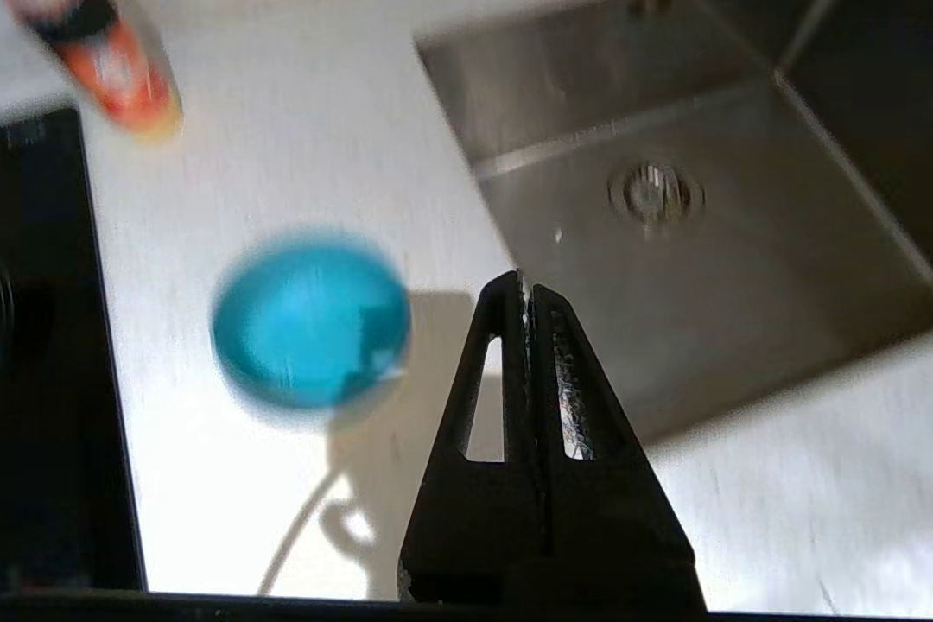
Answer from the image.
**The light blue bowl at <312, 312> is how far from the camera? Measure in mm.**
392mm

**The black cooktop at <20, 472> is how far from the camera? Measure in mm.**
360mm

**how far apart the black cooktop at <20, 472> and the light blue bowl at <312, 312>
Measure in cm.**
21.2cm

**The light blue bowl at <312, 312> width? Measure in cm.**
12.2cm

